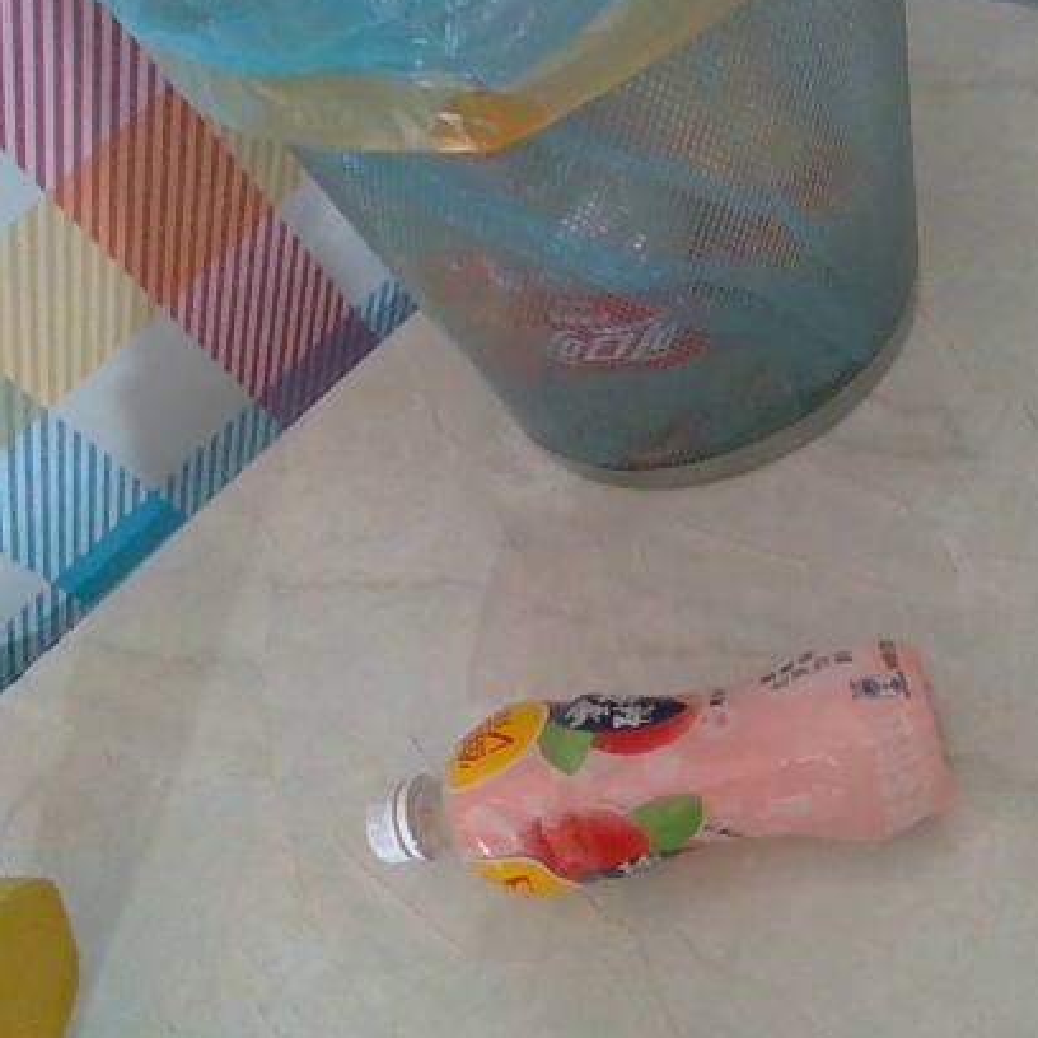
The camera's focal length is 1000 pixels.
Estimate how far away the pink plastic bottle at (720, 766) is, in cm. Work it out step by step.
Physical span ~ 20.4 cm
Edges: (370, 826), (939, 730)
Apparent span = sqrt((939 - 370)**2 + (826 - 730)**2) = 577 px
Depth = focal length * physical span / apparent span = 1000 * 20.4 / 577 = 35.4 cm
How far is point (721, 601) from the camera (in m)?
0.420
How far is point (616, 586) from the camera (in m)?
0.445
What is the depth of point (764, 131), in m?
0.310
